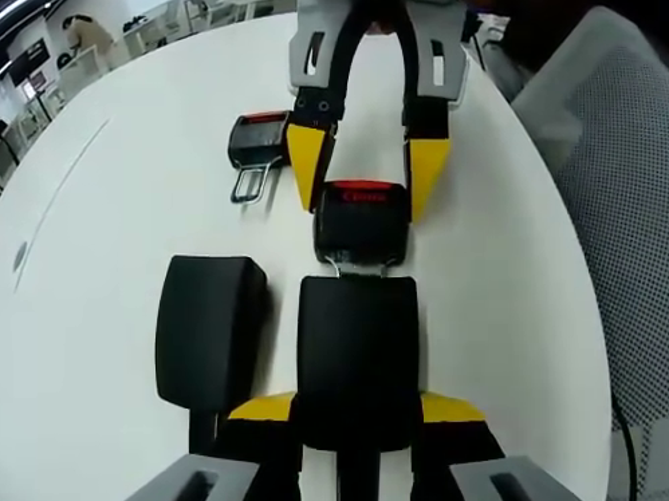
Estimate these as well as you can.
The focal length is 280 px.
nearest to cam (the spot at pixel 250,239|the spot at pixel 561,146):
the spot at pixel 250,239
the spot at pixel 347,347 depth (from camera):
100 mm
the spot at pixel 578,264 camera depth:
146 mm
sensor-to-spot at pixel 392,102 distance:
236 mm
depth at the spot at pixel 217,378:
107 mm
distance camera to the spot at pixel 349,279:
118 mm
